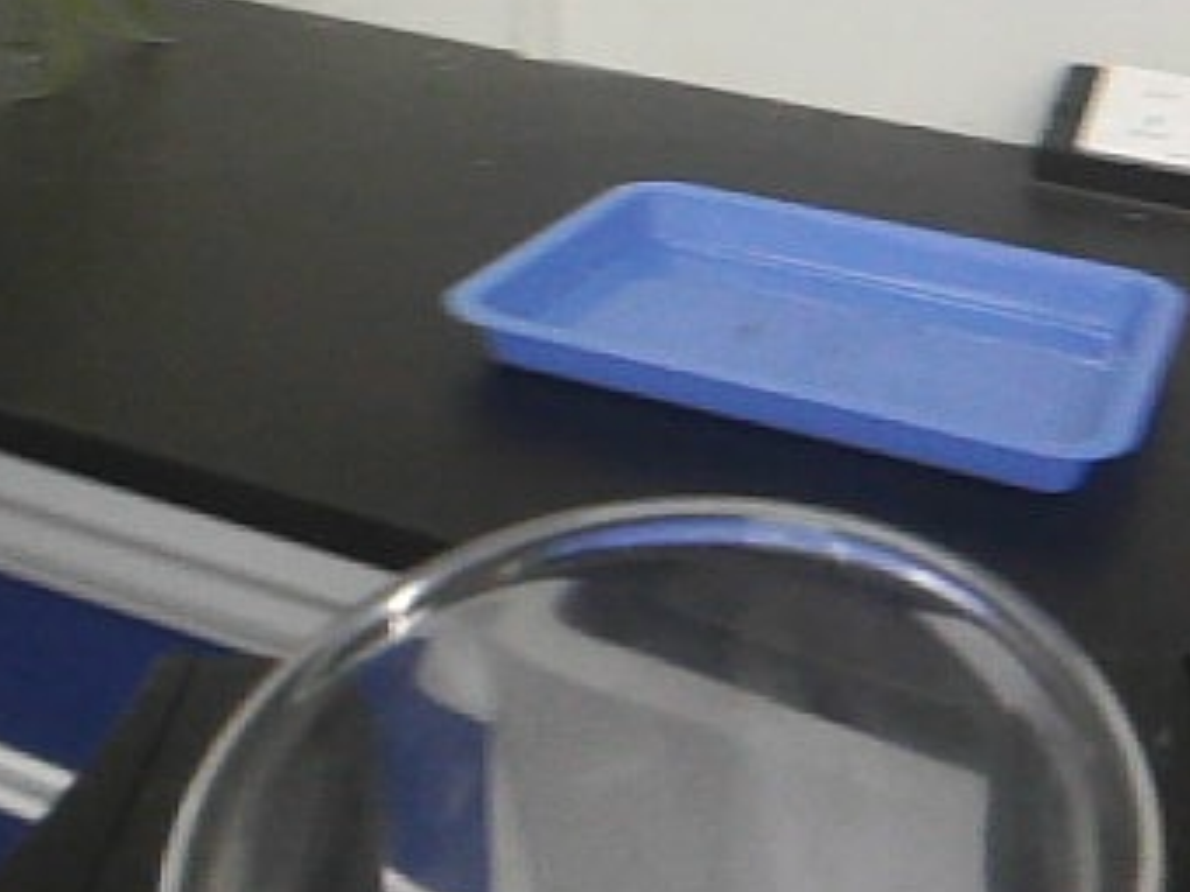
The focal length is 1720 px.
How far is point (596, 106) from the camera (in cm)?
130.7
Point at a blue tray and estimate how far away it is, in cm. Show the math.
Position in the image: (999, 362)
Edges: (519, 245), (1152, 396)
Span in pixels = sqrt((1152 - 519)**2 + (396 - 245)**2) = 651 px
True span ~ 33.5 cm
Depth = focal length * true span / span in pixels = 1720 * 33.5 / 651 = 88.5 cm
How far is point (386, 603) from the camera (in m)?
0.12
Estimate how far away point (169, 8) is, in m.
1.51
